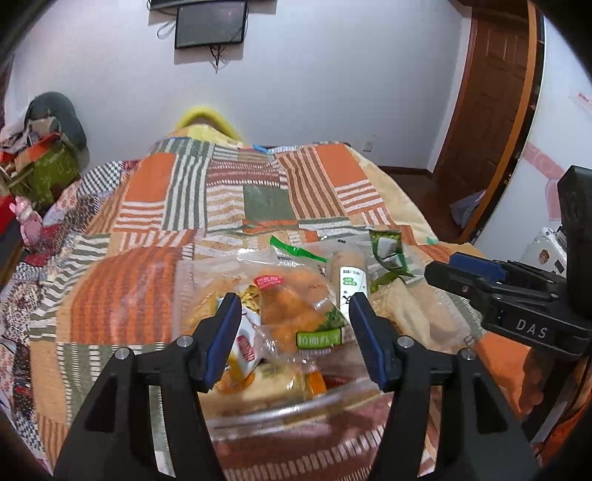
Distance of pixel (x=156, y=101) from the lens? 997 millimetres.
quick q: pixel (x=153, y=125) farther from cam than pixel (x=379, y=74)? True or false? False.
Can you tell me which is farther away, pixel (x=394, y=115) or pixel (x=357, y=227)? Pixel (x=394, y=115).
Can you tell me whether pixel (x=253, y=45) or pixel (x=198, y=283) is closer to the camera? Pixel (x=198, y=283).
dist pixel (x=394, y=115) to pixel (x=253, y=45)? 1210 millimetres.
